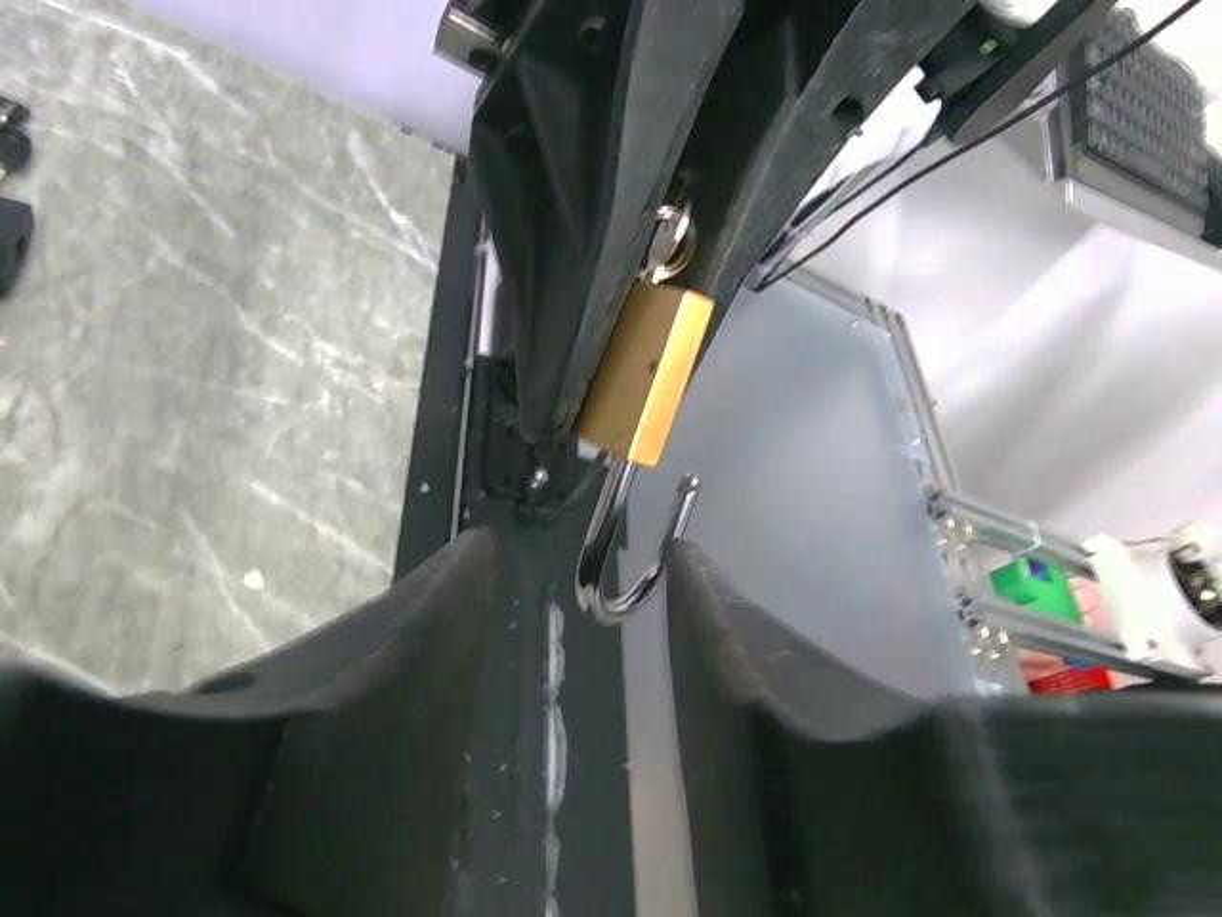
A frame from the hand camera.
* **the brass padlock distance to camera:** 12.9 cm
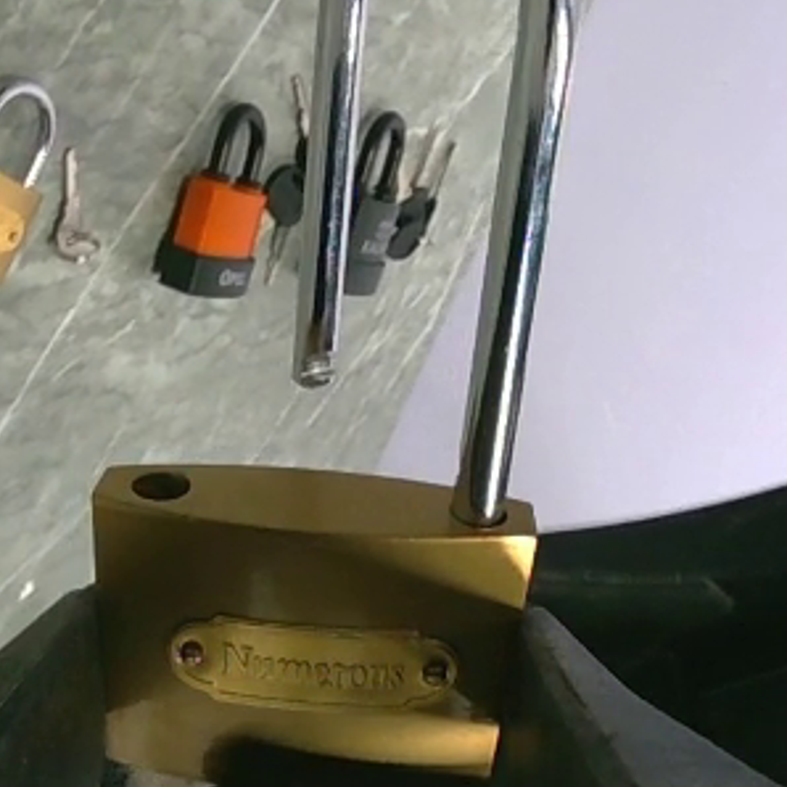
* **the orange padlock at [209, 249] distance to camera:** 38.6 cm
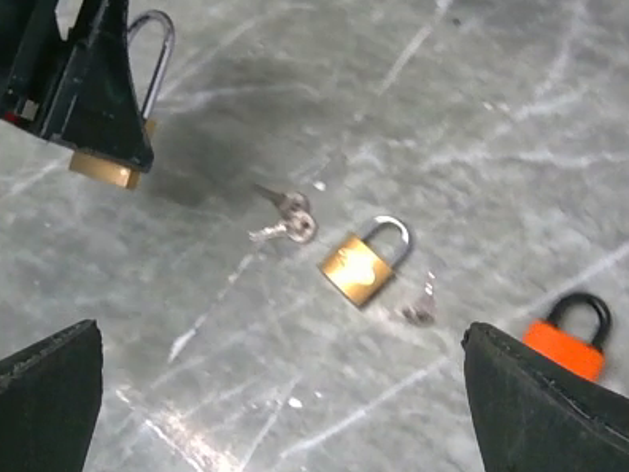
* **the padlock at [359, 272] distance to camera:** 38.1 cm
